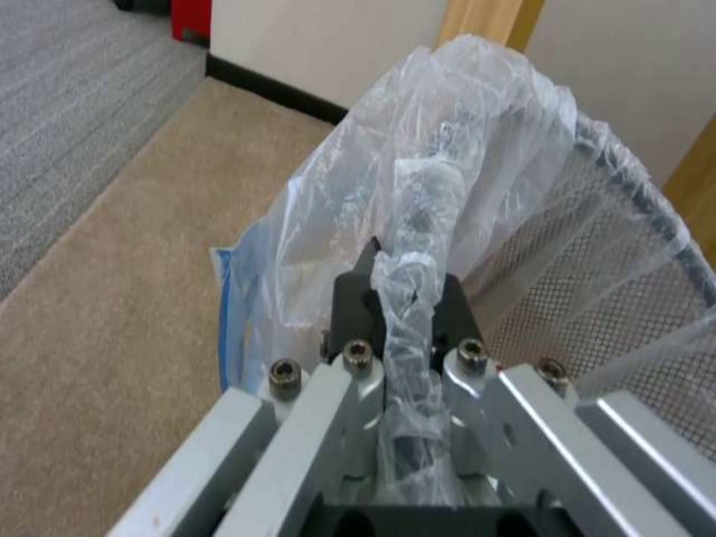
distance camera point (57, 201)
Measure in cm. Leave out the unit.
61
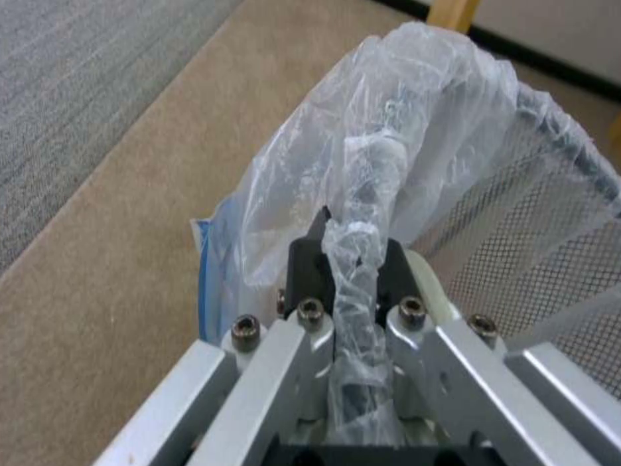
distance camera point (499, 141)
Measure in cm. Leave out the unit.
17
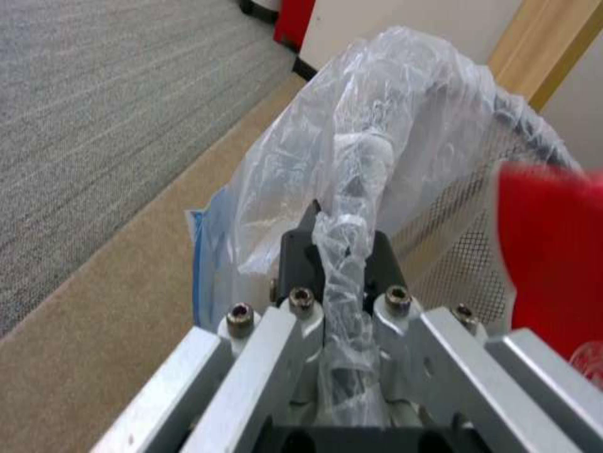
distance camera point (579, 34)
Measure in cm. Leave out the unit.
47
